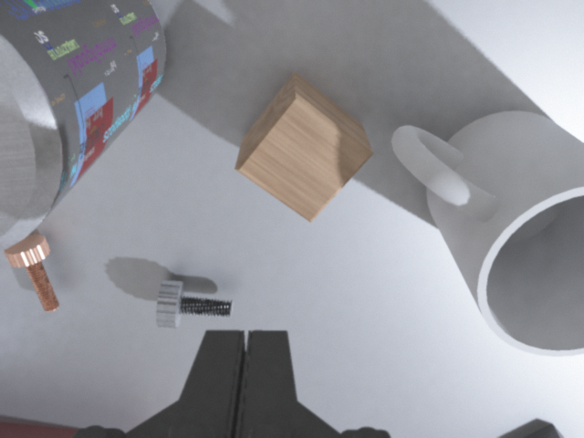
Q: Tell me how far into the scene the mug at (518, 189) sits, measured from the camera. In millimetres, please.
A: 181 millimeters
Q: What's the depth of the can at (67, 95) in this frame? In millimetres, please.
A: 126 millimeters
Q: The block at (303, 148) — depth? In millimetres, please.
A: 204 millimeters
